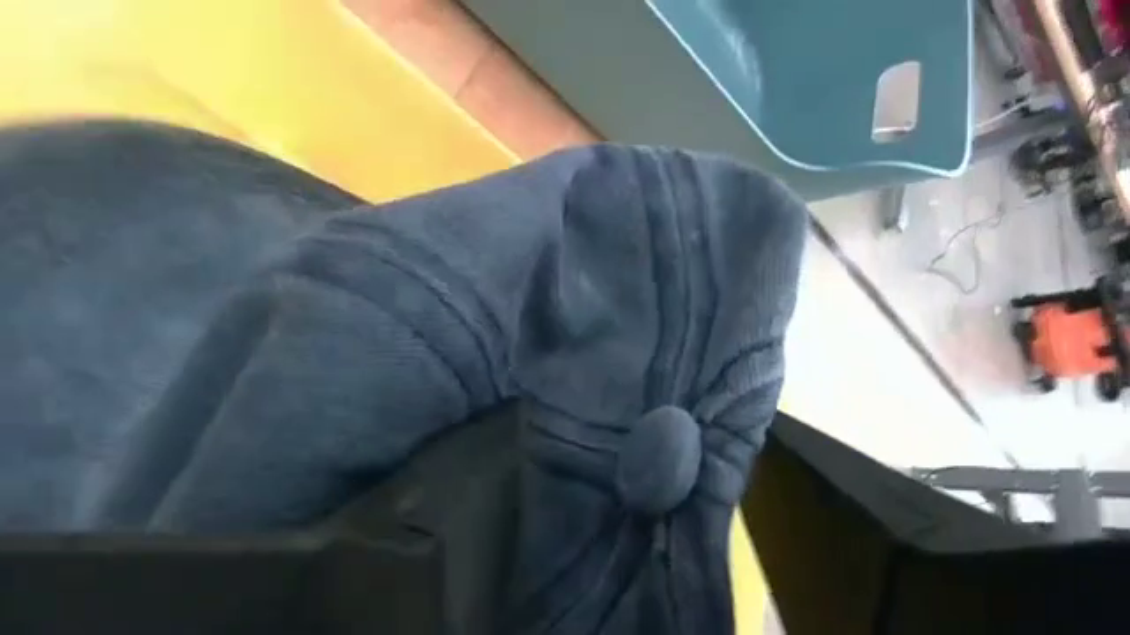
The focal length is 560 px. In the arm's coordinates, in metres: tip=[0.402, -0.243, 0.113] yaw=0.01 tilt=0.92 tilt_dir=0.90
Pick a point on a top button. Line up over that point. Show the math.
Top button: pixel (657, 448)
Going straight down, the gripper lands at: (623, 413)
Gap right in the picture ~ -0.013 m, ignoring height (the point only appears right of the landing spot because of the viewpoint)
Gap up in the picture ~ -0.009 m
Picture right, in the arm's axes = (cos(yaw), sin(yaw)) = (cos(0.01), sin(0.01)) = (1.000, 0.010)
Picture up, in the arm's axes = (-sin(yaw), cos(yaw)) = (-0.010, 1.000)
Move = gap right * picture right + gap up * picture up = -0.013 * (1.000, 0.010) + (-0.009) * (-0.010, 1.000) = (-0.013, -0.009) m
New position = tip + move = (0.402, -0.243) + (-0.013, -0.009) = (0.389, -0.252) m
Distance to move = sqrt((-0.013)**2 + (-0.009)**2) = 0.016 m
Already lined up (within 0.02 m)? 0.016 < 0.02, so yes
